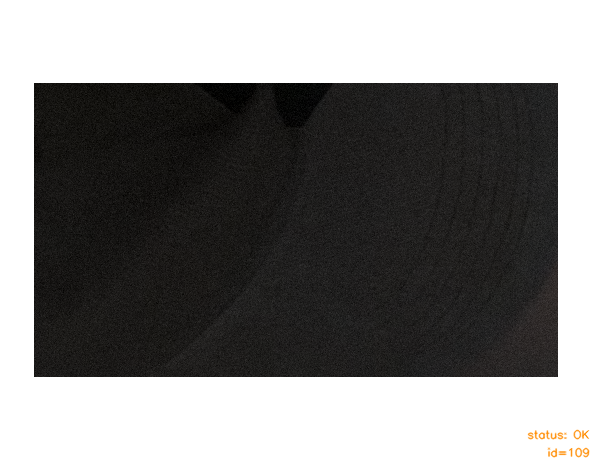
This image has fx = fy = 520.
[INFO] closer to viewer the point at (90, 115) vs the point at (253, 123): point at (253, 123)
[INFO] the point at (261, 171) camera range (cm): 10
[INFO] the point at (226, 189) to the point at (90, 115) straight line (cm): 8
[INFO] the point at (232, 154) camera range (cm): 10
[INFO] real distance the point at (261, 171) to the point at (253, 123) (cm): 1
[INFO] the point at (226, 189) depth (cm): 10
